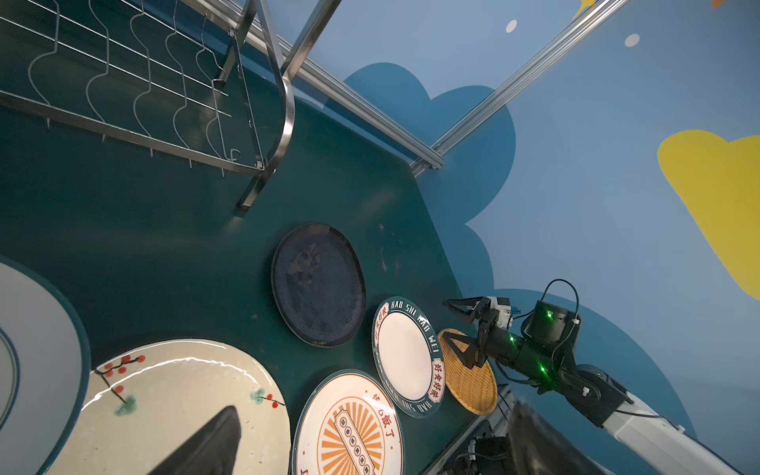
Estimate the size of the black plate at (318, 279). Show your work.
True span: about 17.4 cm
Edges: (299, 227), (337, 345)
Apparent span = sqrt((337 - 299)^2 + (345 - 227)^2) = 124 px
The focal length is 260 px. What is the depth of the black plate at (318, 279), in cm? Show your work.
Depth = focal length * true span / apparent span = 260 * 17.4 / 124 = 36.5 cm
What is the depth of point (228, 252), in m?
0.330
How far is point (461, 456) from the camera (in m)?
0.479
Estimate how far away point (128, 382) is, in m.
0.214
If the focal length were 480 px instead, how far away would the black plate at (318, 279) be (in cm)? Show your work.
Depth = focal length * true span / apparent span = 480 * 17.4 / 124 = 67.4 cm
